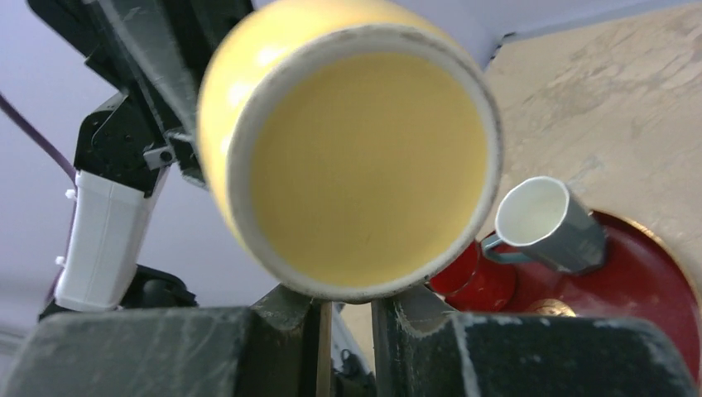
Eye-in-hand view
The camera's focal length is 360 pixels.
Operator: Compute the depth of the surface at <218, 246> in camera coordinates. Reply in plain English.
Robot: Measured from the camera, the surface at <218, 246> is 73.4 cm away.
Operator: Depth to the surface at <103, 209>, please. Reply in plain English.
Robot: In camera coordinates, the surface at <103, 209> has a depth of 30.5 cm.
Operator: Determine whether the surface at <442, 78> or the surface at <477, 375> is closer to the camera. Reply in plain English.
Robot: Between the surface at <442, 78> and the surface at <477, 375>, the one that comes first in depth is the surface at <477, 375>.
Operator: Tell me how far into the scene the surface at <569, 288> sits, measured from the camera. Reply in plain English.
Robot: The depth at the surface at <569, 288> is 42.0 cm.
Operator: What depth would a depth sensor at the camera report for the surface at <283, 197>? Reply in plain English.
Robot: The estimated depth of the surface at <283, 197> from the camera is 6.7 cm.
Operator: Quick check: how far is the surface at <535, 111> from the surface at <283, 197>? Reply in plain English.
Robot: The Euclidean distance from the surface at <535, 111> to the surface at <283, 197> measures 64.3 cm.
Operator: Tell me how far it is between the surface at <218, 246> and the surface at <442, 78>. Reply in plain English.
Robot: A string stretched from the surface at <218, 246> to the surface at <442, 78> would measure 74.2 cm.
